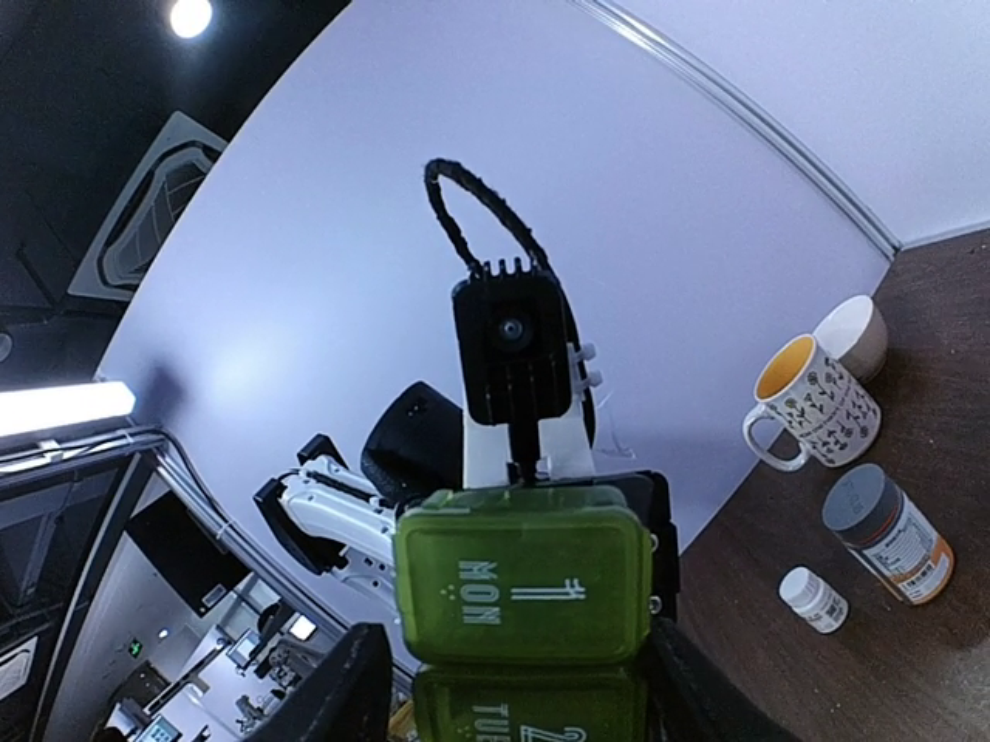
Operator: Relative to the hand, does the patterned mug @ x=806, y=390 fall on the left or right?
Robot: right
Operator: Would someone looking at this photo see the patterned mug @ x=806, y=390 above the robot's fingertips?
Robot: yes
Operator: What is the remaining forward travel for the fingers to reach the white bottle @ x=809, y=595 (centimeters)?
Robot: 16.3
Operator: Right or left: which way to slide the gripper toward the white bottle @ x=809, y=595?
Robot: right
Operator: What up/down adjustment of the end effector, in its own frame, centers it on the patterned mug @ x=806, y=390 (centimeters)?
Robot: down by 10.6
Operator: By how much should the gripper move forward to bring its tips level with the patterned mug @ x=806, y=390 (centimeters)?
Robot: 32.7
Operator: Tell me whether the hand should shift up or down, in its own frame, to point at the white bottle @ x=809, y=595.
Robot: down
